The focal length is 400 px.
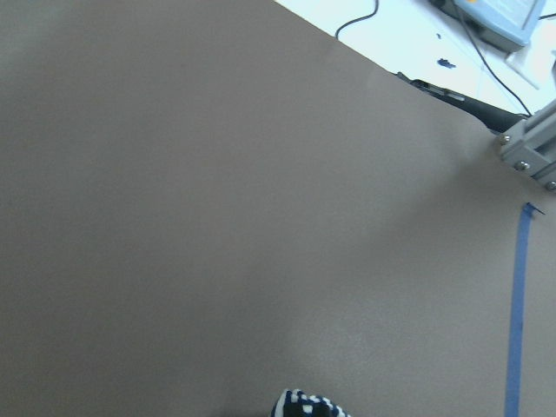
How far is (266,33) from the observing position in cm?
31.6

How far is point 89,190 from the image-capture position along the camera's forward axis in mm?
210

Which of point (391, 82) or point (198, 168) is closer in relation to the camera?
point (198, 168)

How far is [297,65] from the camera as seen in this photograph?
311 mm

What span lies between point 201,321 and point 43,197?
0.328 ft

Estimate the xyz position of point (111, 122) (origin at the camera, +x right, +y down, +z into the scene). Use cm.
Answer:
(-9.6, -5.1, 23.3)

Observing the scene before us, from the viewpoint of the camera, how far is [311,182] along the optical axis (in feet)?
0.86

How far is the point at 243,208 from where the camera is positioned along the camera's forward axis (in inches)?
9.30

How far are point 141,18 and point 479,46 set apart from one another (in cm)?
56.5

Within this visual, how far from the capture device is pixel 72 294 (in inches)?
7.26

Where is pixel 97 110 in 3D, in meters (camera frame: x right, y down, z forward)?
(-0.105, -0.058, 0.234)

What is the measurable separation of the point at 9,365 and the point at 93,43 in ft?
0.63

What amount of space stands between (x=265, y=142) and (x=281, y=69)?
0.242 ft

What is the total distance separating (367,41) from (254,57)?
30.5cm

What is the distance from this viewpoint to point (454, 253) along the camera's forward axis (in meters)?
0.28

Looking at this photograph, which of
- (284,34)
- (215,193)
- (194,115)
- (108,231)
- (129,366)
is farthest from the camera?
(284,34)

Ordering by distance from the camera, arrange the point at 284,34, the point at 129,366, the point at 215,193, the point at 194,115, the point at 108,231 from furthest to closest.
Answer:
the point at 284,34 > the point at 194,115 > the point at 215,193 > the point at 108,231 > the point at 129,366

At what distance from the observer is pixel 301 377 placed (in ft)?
0.66

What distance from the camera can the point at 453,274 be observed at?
0.874 feet

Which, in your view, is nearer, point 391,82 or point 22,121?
point 22,121

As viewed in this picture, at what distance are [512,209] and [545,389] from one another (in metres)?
0.13

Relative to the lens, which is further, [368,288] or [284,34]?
[284,34]

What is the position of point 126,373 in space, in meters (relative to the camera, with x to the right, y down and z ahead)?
(-0.067, 0.072, 0.177)
